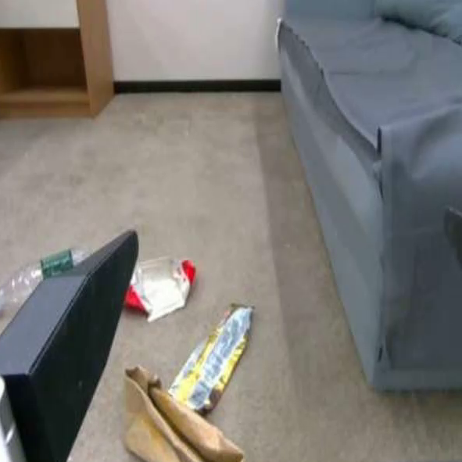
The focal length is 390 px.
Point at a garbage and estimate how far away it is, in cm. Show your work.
Position in the image: (200, 381)
Endpoints: (198, 345), (235, 365)
Apparent size = √((235 − 198)² + (365 − 345)²) = 42 px
Physical size ≈ 6.7 cm
Depth = focal length × physical size / apparent size = 390 × 6.7 / 42 = 62.2 cm
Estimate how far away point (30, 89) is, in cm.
165.2
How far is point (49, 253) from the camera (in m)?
0.847
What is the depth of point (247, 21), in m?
1.826
